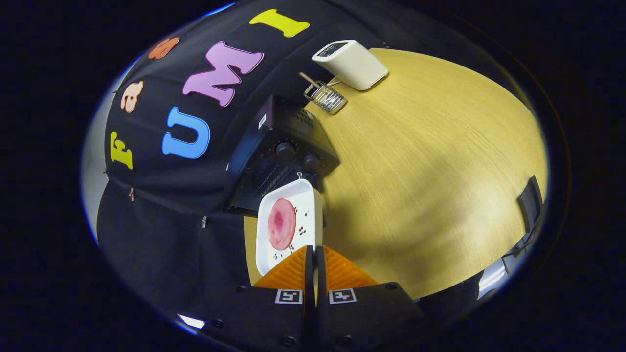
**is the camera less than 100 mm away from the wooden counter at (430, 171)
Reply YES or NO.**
NO

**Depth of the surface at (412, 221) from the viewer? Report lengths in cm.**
Depth: 21.8 cm.

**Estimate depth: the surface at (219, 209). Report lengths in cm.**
93.0 cm.

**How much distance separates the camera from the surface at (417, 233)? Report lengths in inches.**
Estimated at 8.0 in.

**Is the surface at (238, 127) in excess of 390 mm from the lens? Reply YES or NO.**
YES

